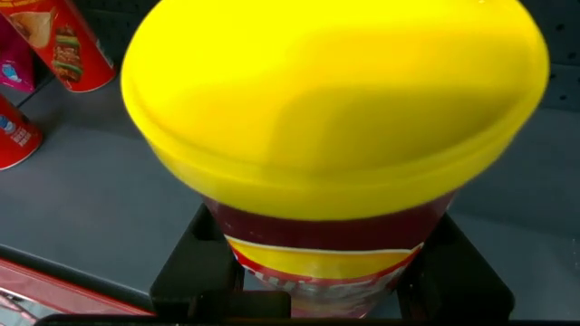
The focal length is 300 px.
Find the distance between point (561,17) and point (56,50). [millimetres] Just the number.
483
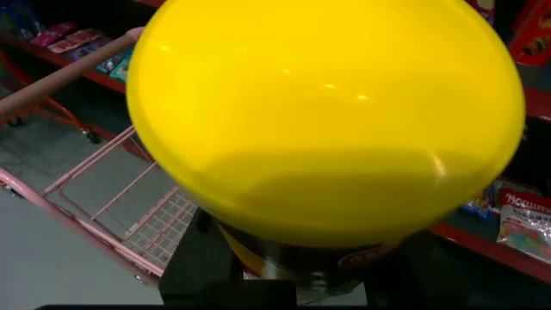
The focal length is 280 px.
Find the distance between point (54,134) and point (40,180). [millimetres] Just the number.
330
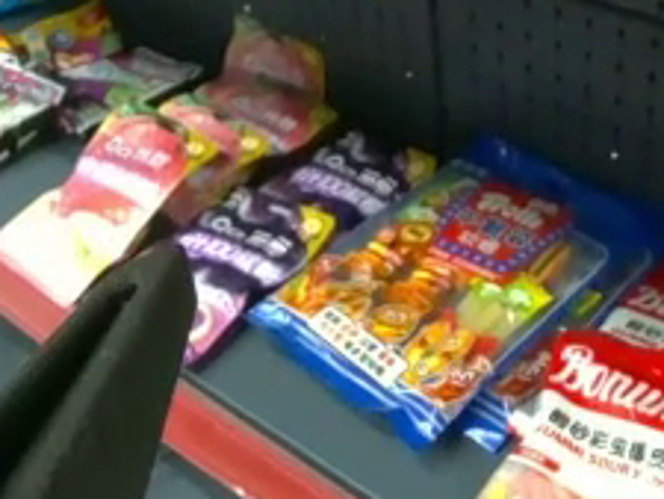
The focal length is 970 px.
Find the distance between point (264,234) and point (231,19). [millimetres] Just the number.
284
